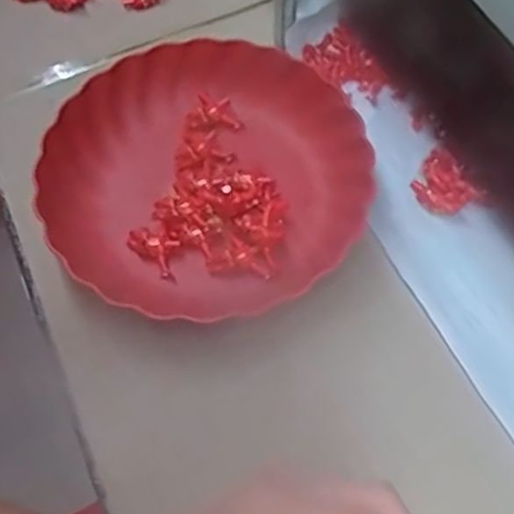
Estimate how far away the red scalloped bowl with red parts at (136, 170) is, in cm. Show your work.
Edges: (34, 180), (374, 180)
Actual size ≈ 26.9 cm
Size in the image = 374 − 34 = 340 px
Focal length ≈ 700 px
Depth = focal length × actual size / size in the image = 700 × 26.9 / 340 = 55.4 cm
